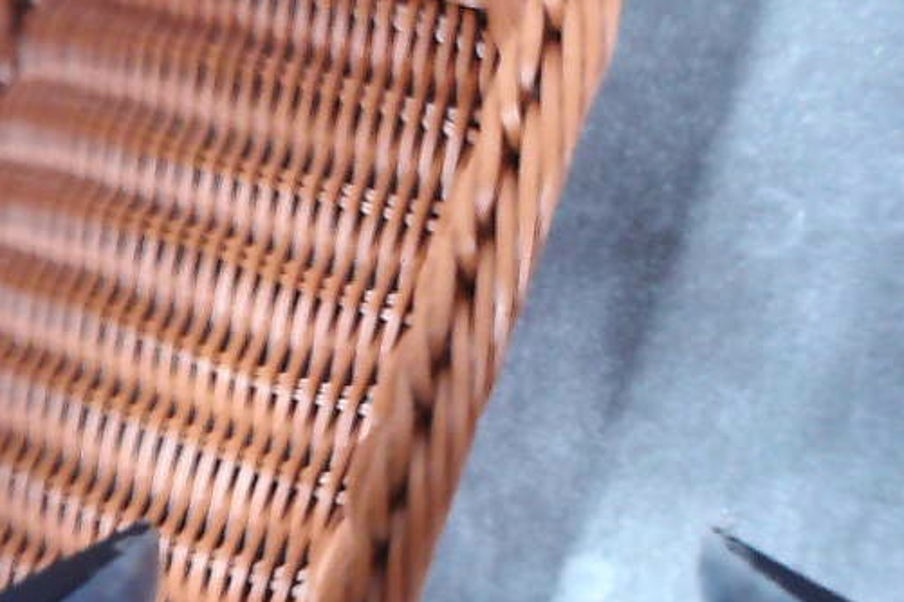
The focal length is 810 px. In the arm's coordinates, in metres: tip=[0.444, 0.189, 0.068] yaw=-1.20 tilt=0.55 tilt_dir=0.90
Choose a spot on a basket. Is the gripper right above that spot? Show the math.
Basket: at (204, 217)
Going straight down, the gripper lands at: (444, 543)
Offset right in the picture ≈ -0.069 m
Offset up in the picture ≈ 0.071 m
Picture right, in the arm's axes = (cos(yaw), sin(yaw)) = (cos(-1.20), sin(-1.20)) = (0.362, -0.932)
Picture up, in the arm's axes = (-sin(yaw), cos(yaw)) = (0.932, 0.362)
Move = offset right × picture right + offset up × picture up = -0.069 × (0.362, -0.932) + 0.071 × (0.932, 0.362) = (0.041, 0.090) m
Goal = tip + move = (0.444, 0.189) + (0.041, 0.090) = (0.485, 0.279) m
Distance to move = √(0.041² + 0.090²) = 0.099 m
Lined up (within 0.02 m)? 0.099 ≥ 0.02, so no
